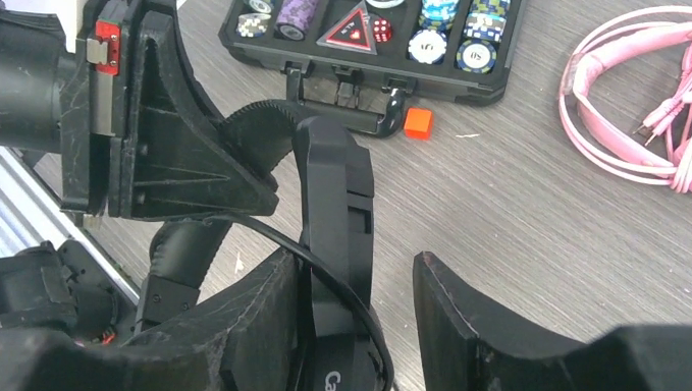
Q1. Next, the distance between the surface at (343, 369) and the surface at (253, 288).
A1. 4.4 centimeters.

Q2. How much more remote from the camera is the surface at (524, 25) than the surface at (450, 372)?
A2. 42.1 centimeters.

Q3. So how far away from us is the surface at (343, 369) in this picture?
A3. 13.1 centimeters.

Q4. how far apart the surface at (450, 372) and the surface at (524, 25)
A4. 51.4 centimeters.

